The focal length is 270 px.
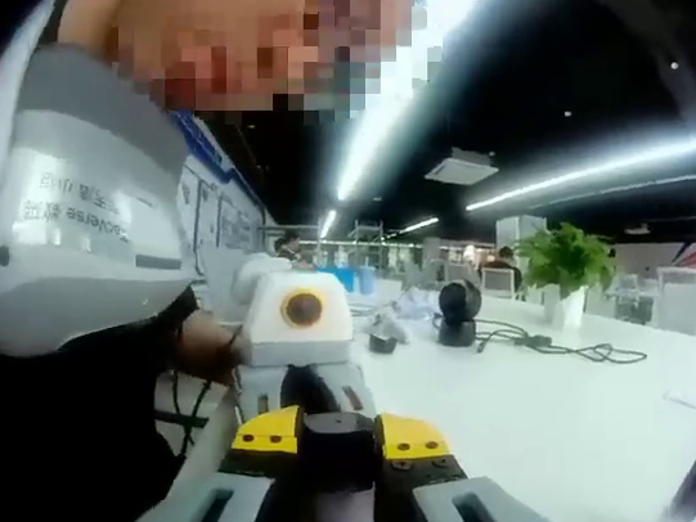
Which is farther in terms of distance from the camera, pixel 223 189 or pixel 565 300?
pixel 223 189

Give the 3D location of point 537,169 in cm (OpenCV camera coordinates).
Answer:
(282.0, -145.2, 322.5)

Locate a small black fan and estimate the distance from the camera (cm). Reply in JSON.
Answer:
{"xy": [453, 313], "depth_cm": 54.0}

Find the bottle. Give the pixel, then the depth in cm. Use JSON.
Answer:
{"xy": [340, 475], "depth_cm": 8.1}

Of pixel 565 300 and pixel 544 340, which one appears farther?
pixel 565 300

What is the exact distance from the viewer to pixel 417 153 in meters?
3.659

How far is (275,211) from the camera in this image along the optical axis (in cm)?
563.9

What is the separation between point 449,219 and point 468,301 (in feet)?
16.818

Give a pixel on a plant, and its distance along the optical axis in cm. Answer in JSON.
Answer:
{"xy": [565, 268], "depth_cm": 59.1}

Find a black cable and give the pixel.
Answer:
(549, 342)

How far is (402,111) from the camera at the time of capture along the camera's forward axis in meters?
2.727

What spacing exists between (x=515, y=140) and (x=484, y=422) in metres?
3.642

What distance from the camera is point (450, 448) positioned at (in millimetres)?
198

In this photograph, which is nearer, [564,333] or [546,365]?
[546,365]

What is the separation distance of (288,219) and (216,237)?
2639 millimetres

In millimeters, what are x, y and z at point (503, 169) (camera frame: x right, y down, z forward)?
(2361, -1456, 3531)

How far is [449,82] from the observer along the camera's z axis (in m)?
2.105

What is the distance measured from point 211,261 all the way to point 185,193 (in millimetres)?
1653

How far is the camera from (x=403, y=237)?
219.11 inches

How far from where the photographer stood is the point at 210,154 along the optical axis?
108.97 inches

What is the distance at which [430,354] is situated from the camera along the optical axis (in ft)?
1.606
